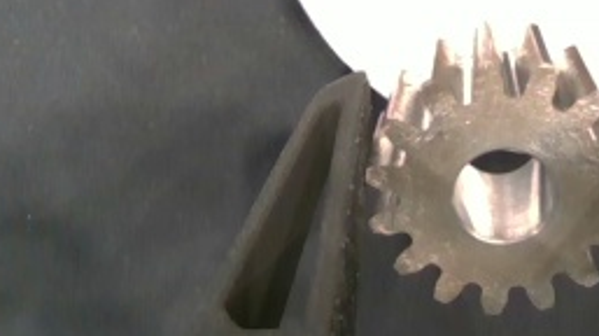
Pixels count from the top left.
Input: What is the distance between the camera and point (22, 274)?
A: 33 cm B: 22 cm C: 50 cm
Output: B
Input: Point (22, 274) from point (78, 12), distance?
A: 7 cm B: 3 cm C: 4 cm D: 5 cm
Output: A
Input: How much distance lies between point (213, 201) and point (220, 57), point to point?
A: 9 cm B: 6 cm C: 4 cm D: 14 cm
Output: C
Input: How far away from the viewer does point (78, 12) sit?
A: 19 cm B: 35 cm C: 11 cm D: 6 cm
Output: A
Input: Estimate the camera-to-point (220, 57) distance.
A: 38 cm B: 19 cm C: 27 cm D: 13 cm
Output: B
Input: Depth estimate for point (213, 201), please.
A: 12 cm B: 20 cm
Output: B
